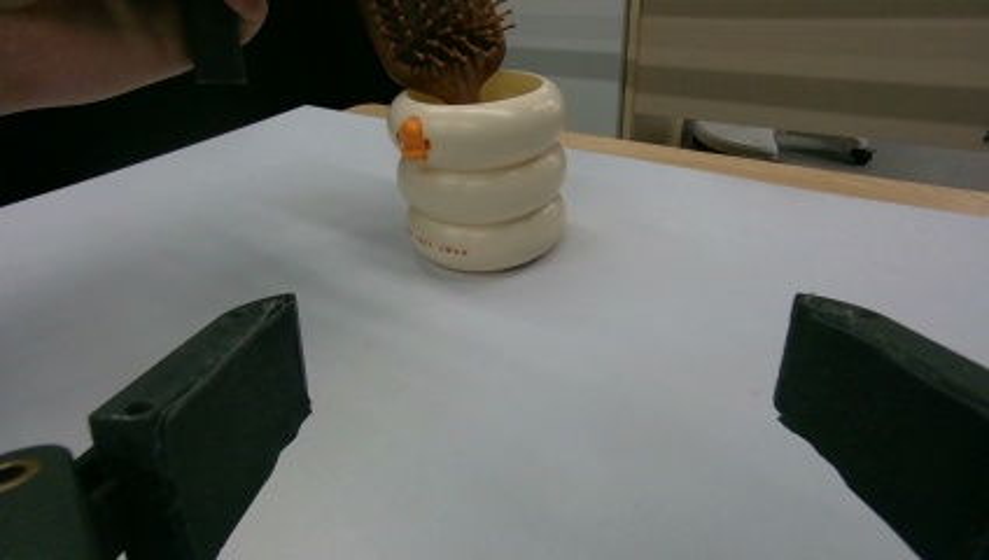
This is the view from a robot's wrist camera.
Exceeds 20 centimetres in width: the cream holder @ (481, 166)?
no

